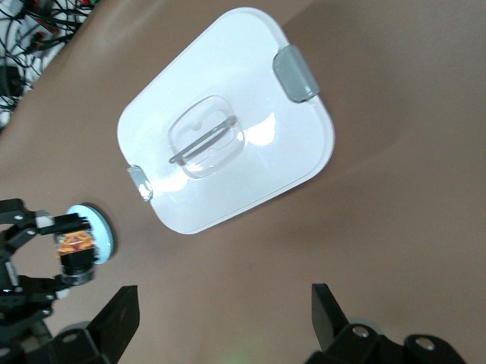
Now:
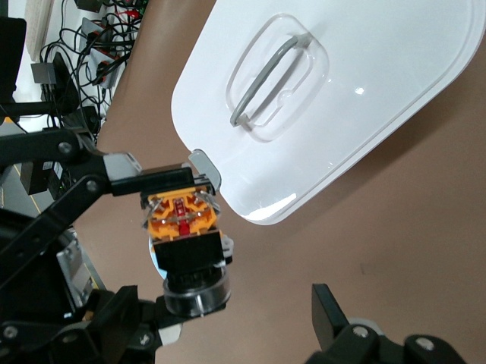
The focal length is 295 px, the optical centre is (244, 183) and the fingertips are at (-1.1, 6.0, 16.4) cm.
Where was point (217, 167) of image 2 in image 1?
[151, 183]
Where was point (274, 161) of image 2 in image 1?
[197, 193]
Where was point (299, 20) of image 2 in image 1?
[231, 106]
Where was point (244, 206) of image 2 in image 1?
[169, 218]
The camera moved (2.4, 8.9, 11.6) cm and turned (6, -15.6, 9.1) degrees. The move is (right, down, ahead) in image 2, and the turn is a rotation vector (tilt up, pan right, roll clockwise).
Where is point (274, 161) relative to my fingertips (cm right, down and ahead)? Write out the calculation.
Same point in image 1: (197, 193)
Lens distortion: small
Without the rotation = (197, 193) rotated by (-6, 15.6, -9.1) degrees = (282, 225)
Shift in y = 225 - 161 = 64 px
Pixels from centre = 225 - 183 = 42 px
Depth = (focal length * move down - pixels from centre * move ahead) / shift = (295 * 8.9 - 42 * 11.6) / 64 = (2625.5 - 487.2) / 64 = 2138.3 / 64 = 33.4 cm
Right of the camera = (x - centre x) * depth / focal length = (274 - 244) * 33.4 / 295 = 3.4 cm
Down from the camera = (y - centre y) * depth / focal length = (161 - 183) * 33.4 / 295 = -2.5 cm
Offset = (right, down, depth) - fingertips = (3.4, -2.5, 33.4) - (-1.1, 6.0, 16.4) = (4.5, -8.5, 17.0) cm
Between the fingers? no
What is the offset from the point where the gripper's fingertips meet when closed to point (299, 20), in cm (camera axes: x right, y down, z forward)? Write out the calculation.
Same point in image 1: (231, 106)
Lens distortion: small
Without the rotation = (231, 106) rotated by (-6, 15.6, -9.1) degrees = (302, 134)
Shift in y = 134 - 20 = 114 px
Pixels from centre = 134 - 183 = -49 px
Depth = (focal length * move down - pixels from centre * move ahead) / shift = (295 * 8.9 - (-49) * 11.6) / 114 = (2625.5 - (-568.4)) / 114 = 3193.9 / 114 = 28.0 cm
Right of the camera: about 5.3 cm
Down from the camera: about -15.6 cm
Offset = (right, down, depth) - fingertips = (5.3, -15.6, 28.0) - (-1.1, 6.0, 16.4) = (6.4, -21.6, 11.6) cm
Between the fingers? no
